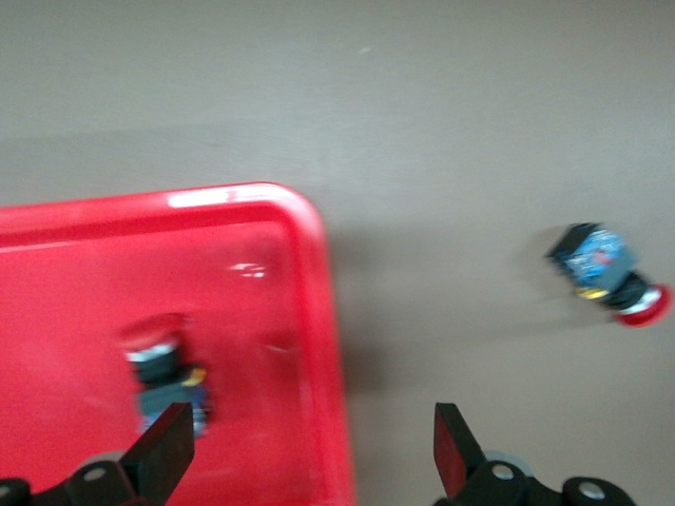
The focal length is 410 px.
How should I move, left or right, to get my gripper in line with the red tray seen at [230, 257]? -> Left!
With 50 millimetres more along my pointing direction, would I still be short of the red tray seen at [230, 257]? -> Yes.
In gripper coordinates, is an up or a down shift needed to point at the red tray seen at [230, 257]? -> Up.
